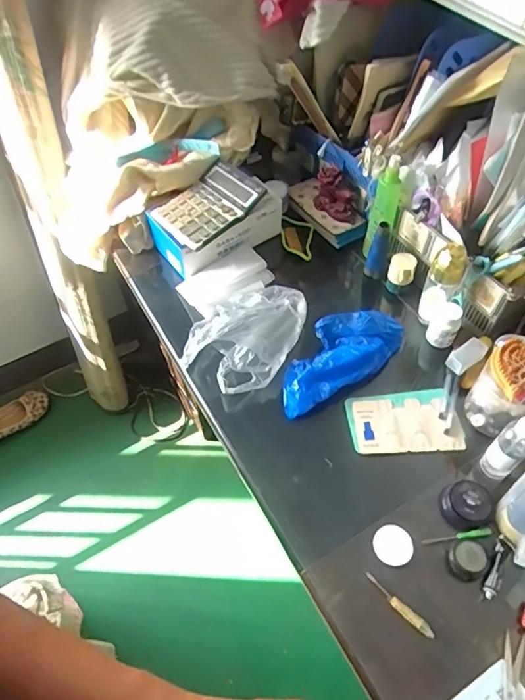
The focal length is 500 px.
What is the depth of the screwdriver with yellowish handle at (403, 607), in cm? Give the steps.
Endpoints: (366, 576), (435, 635)
Real span ≈ 10.9 cm
Span in pixels = sqrt((435 - 366)^2 + (635 - 576)^2) = 91 px
Depth = focal length * real span / span in pixels = 500 * 10.9 / 91 = 59.9 cm
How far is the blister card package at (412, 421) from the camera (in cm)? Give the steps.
Endpoints: (350, 430), (459, 418)
Real span ≈ 16.4 cm
Span in pixels = sqrt((459 - 350)^2 + (430 - 418)^2) = 110 px
Depth = focal length * real span / span in pixels = 500 * 16.4 / 110 = 74.5 cm
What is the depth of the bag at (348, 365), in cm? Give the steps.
Endpoints: (282, 396), (402, 326)
Real span ≈ 22.1 cm
Span in pixels = sqrt((402 - 282)^2 + (396 - 326)^2) = 139 px
Depth = focal length * real span / span in pixels = 500 * 22.1 / 139 = 79.5 cm
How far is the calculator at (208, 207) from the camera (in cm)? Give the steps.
Endpoints: (170, 234), (252, 176)
Real span ≈ 18.1 cm
Span in pixels = sqrt((252 - 170)^2 + (234 - 176)^2) = 100 px
Depth = focal length * real span / span in pixels = 500 * 18.1 / 100 = 90.5 cm
